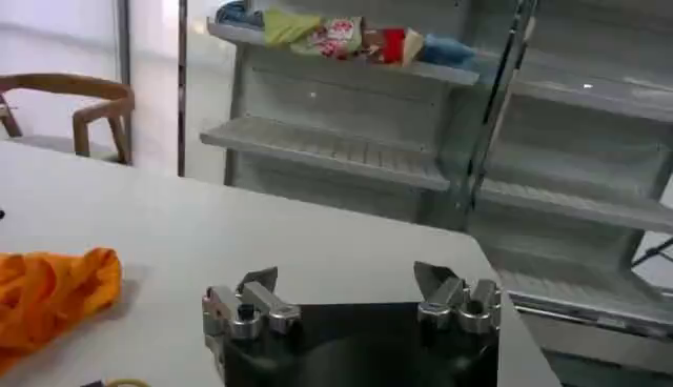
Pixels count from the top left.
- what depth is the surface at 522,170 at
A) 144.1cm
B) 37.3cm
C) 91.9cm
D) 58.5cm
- A)
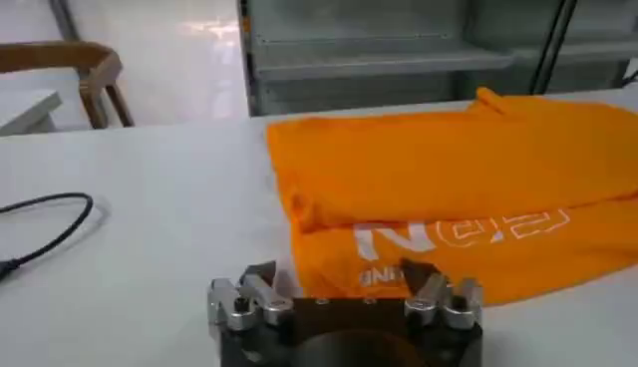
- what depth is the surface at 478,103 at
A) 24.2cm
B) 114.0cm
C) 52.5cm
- C)
